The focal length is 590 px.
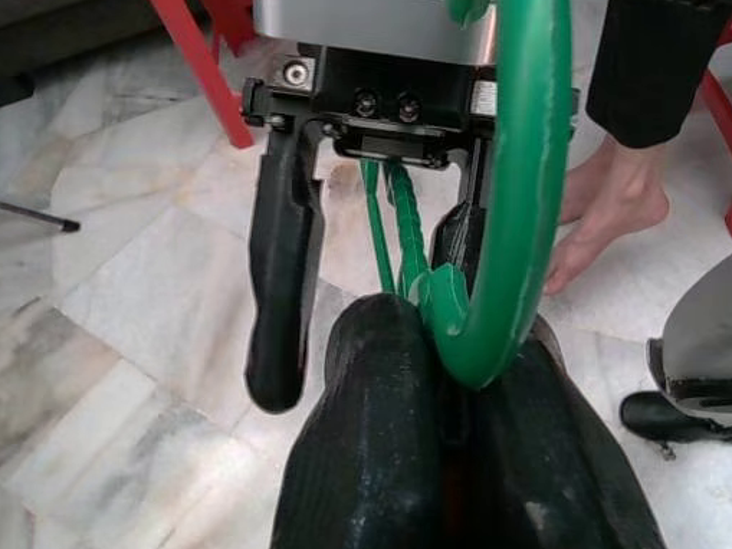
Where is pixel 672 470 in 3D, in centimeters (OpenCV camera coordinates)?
(42.5, 27.3, 78.0)

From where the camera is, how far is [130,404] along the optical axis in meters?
1.073

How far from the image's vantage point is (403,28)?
0.110m

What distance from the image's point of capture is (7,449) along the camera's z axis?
1.109 meters

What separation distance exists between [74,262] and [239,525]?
0.682 metres

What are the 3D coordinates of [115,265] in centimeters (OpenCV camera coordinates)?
(-51.6, -1.9, 122.4)

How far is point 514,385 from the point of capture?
0.064 metres

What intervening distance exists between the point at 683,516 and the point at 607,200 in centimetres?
44.0

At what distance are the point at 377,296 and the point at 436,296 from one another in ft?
0.040

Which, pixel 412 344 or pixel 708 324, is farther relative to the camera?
pixel 708 324

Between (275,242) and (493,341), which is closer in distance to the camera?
(493,341)

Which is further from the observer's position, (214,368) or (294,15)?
(214,368)

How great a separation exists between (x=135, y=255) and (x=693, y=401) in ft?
3.488

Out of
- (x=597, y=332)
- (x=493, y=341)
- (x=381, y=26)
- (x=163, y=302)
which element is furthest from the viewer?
(x=163, y=302)

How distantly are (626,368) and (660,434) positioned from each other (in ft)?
0.353

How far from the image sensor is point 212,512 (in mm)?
948

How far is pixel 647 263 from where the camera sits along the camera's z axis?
2.980ft

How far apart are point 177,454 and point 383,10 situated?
1019mm

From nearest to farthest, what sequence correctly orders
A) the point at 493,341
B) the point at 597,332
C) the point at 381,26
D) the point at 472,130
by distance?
the point at 493,341, the point at 381,26, the point at 472,130, the point at 597,332

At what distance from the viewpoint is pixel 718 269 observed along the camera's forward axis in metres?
0.408

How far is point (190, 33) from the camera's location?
108.5 cm

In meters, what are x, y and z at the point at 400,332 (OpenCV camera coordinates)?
(0.004, 0.007, 0.073)

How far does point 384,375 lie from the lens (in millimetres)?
65
